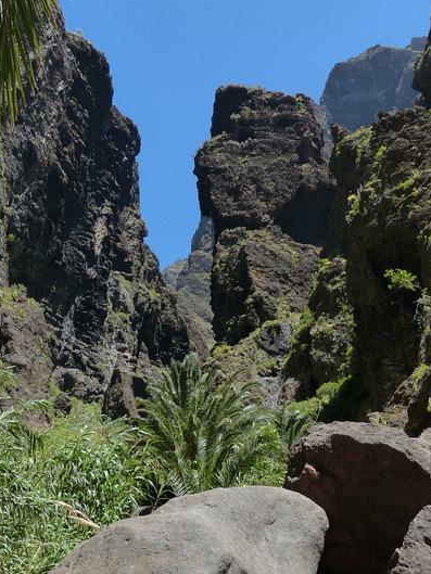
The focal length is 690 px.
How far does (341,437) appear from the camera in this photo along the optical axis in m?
5.36

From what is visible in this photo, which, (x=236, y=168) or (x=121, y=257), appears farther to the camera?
(x=121, y=257)

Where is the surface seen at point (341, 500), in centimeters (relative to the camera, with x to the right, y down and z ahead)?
(95, 161, 522)

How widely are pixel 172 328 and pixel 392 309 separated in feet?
155

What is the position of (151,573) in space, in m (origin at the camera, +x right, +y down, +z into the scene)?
(-0.33, 1.46, 3.52)

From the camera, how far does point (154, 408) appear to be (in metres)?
17.0

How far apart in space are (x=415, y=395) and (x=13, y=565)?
5.30 m

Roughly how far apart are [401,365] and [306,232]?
33021 mm

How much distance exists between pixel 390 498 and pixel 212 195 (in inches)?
1747

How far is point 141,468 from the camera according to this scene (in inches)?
472

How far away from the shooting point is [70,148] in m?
53.6

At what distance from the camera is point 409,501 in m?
4.98

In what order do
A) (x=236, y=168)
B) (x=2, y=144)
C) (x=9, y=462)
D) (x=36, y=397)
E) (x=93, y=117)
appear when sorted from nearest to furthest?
(x=9, y=462), (x=36, y=397), (x=2, y=144), (x=236, y=168), (x=93, y=117)

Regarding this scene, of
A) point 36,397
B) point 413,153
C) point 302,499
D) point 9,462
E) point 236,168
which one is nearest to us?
point 302,499

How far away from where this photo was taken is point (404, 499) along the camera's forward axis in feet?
16.5

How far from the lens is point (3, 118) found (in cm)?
422

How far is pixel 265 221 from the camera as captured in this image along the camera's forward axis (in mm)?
47250

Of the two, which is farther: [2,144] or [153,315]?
[153,315]

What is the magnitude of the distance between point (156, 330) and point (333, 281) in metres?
34.9

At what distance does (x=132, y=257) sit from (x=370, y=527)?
196ft

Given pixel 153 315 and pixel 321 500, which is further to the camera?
pixel 153 315

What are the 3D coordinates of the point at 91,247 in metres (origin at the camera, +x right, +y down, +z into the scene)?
(-9.97, -3.15, 55.80)

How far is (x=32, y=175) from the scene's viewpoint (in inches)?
1834
